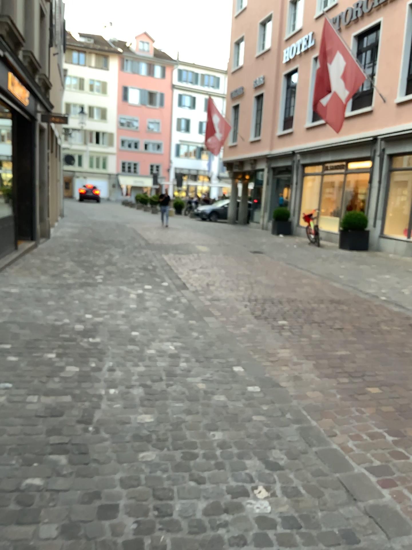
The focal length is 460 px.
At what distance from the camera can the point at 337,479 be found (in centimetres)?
230

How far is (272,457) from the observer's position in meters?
2.44

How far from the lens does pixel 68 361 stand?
3621 millimetres

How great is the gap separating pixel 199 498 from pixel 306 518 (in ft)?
1.55

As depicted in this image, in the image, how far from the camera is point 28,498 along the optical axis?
6.48 feet

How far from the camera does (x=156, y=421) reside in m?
2.75

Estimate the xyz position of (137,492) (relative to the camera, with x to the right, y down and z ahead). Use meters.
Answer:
(-0.30, 1.00, 2.07)

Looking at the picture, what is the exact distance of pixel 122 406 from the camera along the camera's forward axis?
292cm

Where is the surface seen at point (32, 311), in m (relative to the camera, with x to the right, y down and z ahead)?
(-1.83, 0.45, 4.88)

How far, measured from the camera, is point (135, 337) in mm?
4332

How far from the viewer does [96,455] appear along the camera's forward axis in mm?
2344

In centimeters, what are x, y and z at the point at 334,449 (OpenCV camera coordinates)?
(72, 100, 256)

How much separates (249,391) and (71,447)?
136cm

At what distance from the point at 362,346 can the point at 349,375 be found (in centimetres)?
86

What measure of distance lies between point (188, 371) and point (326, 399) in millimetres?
1048

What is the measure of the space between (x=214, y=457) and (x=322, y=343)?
7.69 feet

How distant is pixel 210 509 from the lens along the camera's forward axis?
6.54ft
